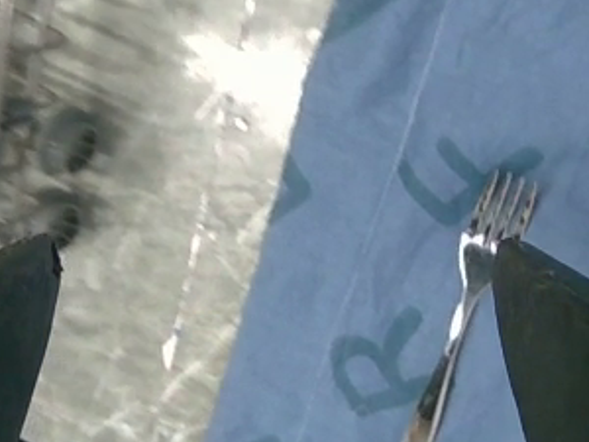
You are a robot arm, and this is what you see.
What's the distance from my viewpoint to pixel (483,101)? (in centimetres) Leave out the unit.
Answer: 30.8
What's the camera's distance to pixel (283,183)? (in centimetres) Leave out the unit.
Answer: 35.9
the depth at pixel (140,114)? (in centimetres) Leave out the unit.
Answer: 37.7
How far into the scene is pixel (169,44), counting from the camera? (in centimetres) Leave out the unit.
Answer: 35.7
Please report the distance between the lens and pixel (334,342). (in centimetres) Leave out the unit.
Answer: 37.7
What is the depth value of pixel (234,10)? (in centimetres) Leave out the unit.
Answer: 34.0
Where along the depth axis is pixel (266,221), counting from the camera? (in centimetres) Leave out the unit.
Answer: 37.3
what's the real distance pixel (140,114) to pixel (169,44)
(in centimetres) Leave out the unit.
Answer: 4.0
